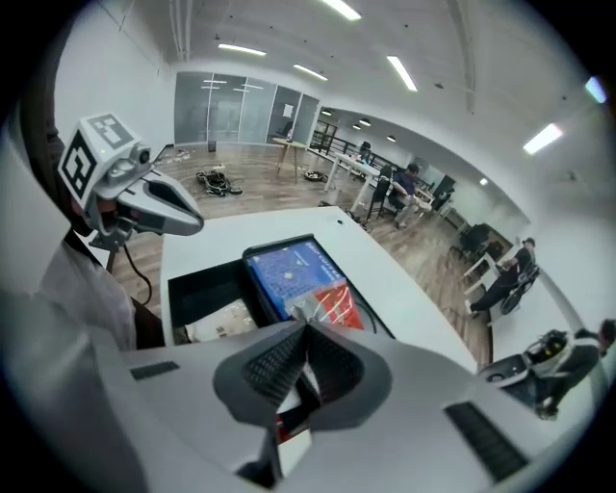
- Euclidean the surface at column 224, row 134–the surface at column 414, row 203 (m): 5.28
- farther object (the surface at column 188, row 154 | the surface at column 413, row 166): surface at column 188, row 154
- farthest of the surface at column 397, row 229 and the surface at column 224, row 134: surface at column 224, row 134
